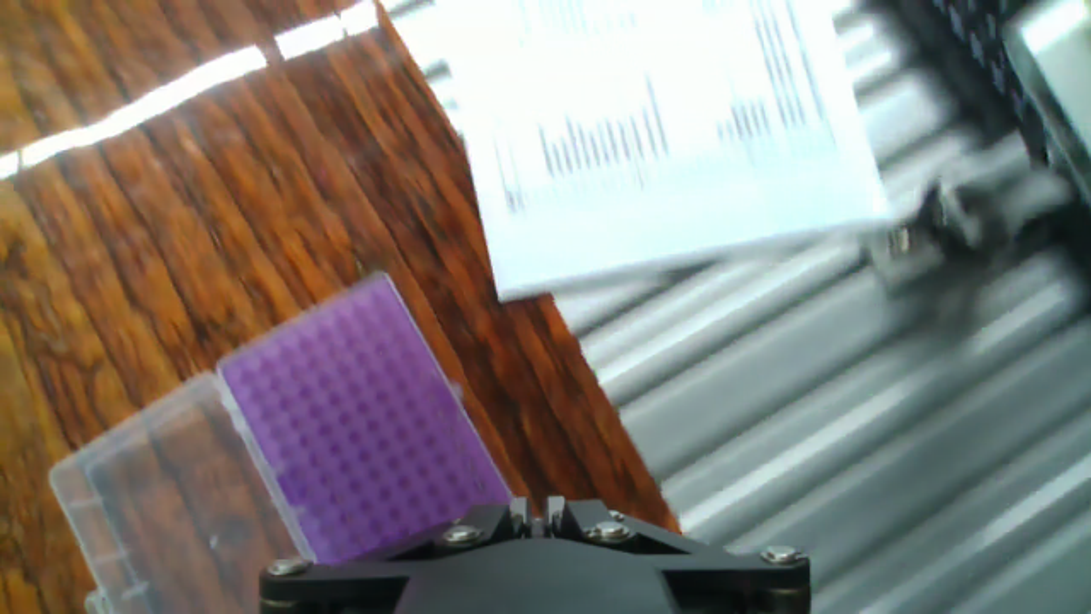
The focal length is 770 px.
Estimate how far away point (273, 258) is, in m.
0.389
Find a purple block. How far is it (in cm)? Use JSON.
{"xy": [365, 435], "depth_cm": 33.0}
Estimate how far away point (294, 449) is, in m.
0.327
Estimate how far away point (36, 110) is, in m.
0.396
